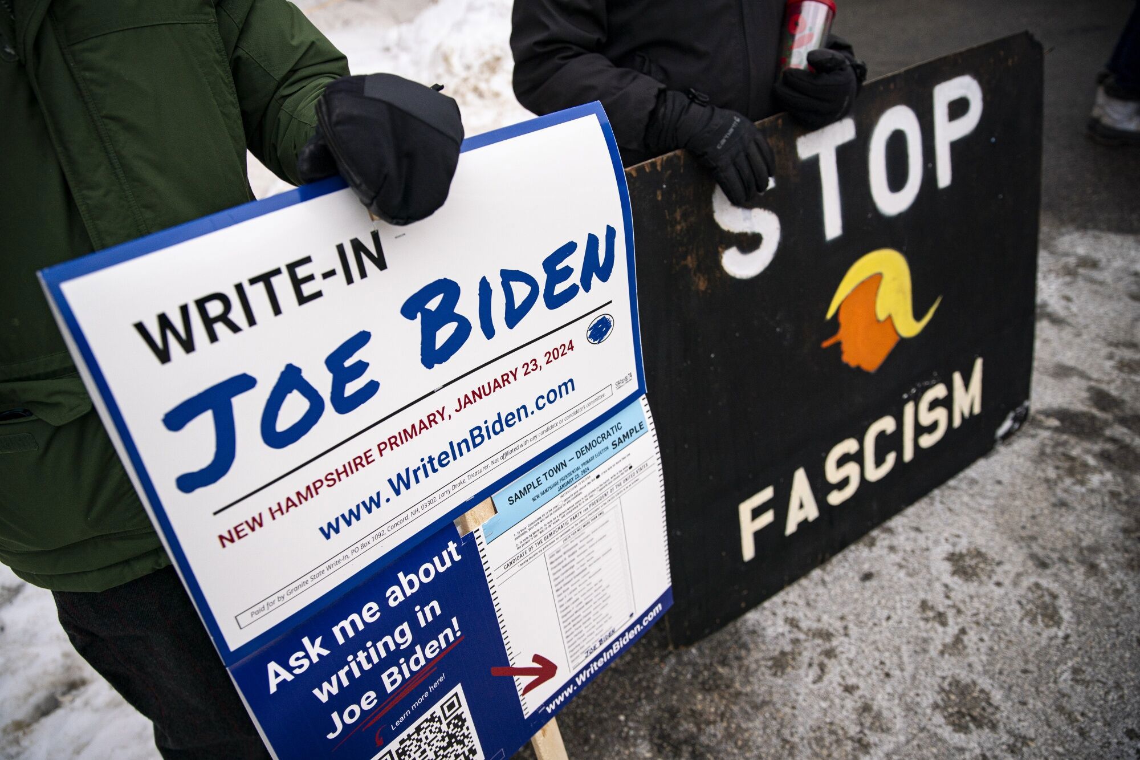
1. Am I right that the black protest sign near 837,321 is wider than 30 cm? True or false?
True.
2. Which of these two is further from the camera: the white yard sign near 358,361, the black protest sign near 837,321?
It's the black protest sign.
3. Could a parallel gripper set to 30 cm close around the black mitten near 386,144? True or false?
True.
4. How far away from the viewer does the dark pants near 162,665 sit?
It's about 109.9 cm away.
